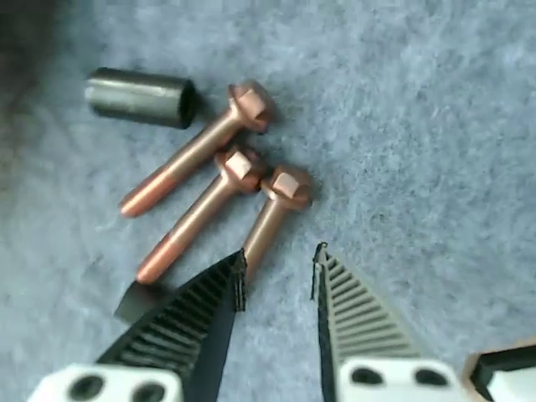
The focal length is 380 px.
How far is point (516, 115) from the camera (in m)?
0.130
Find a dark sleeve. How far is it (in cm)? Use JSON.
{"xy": [141, 99], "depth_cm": 13.4}
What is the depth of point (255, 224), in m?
0.148
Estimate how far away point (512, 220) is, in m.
0.139
